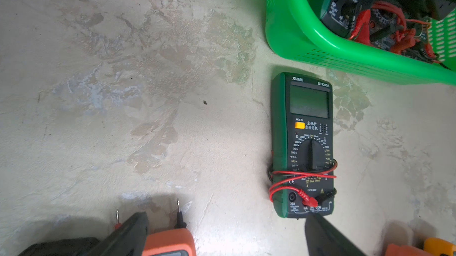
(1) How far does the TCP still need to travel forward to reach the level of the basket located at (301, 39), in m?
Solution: approximately 0.134 meters
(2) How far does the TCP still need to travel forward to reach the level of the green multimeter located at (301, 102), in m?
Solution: approximately 0.140 meters
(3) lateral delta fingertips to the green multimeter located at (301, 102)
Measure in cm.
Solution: right by 9.1 centimeters
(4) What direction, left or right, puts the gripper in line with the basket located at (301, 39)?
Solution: right
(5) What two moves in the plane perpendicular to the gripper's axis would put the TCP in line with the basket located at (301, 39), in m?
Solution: right by 0.076 meters, up by 0.085 meters
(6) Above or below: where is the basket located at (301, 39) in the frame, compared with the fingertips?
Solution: above
